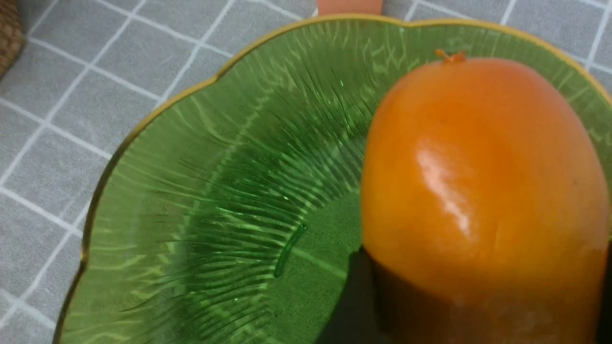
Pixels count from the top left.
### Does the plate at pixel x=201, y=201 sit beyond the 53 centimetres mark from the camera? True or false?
false

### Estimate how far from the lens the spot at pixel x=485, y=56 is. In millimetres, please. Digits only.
194

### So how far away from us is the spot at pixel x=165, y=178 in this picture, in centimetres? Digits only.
19.9

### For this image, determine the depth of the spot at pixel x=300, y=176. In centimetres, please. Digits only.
22.1

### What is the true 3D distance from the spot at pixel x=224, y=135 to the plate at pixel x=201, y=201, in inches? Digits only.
1.3

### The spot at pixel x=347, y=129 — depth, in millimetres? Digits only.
224

